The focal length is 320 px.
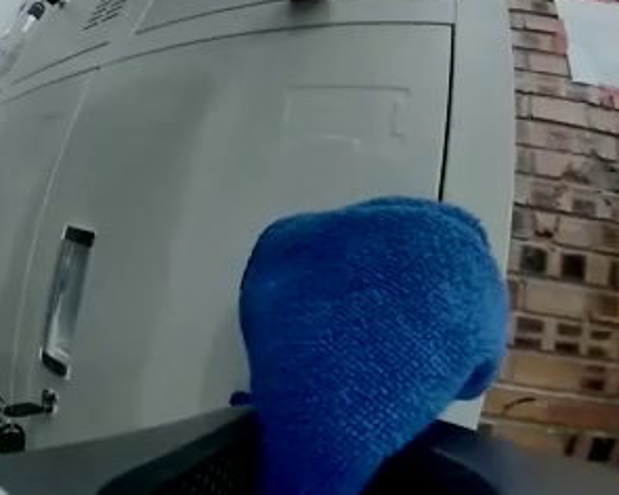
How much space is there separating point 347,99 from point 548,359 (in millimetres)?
543

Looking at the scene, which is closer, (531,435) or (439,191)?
(439,191)

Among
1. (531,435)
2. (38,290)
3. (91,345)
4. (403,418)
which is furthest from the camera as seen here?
(531,435)

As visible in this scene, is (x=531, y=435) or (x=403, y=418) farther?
(x=531, y=435)

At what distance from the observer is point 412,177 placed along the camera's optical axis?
5.28 inches

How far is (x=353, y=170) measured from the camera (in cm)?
14.3

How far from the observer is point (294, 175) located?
0.15m

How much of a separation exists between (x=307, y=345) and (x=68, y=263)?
21.2 centimetres

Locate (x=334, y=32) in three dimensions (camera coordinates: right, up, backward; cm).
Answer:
(1.4, 12.5, -16.3)

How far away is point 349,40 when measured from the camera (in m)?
0.16

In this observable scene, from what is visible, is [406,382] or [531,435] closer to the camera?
[406,382]

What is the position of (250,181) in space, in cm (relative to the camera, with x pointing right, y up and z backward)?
(-3.0, 3.4, -15.9)

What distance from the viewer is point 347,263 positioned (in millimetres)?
81

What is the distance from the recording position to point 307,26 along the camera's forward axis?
17.0cm

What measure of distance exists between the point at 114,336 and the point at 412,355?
177 mm

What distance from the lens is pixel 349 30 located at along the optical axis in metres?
0.16

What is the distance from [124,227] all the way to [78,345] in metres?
0.09

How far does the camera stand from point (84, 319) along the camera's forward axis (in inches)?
7.11

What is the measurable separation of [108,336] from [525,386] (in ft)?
1.91

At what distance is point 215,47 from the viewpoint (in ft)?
0.63

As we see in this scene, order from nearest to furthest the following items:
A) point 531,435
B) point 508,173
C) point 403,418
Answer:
point 403,418
point 508,173
point 531,435

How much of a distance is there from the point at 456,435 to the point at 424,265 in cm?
4.3

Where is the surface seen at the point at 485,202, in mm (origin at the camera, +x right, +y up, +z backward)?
(74, 19, -122)
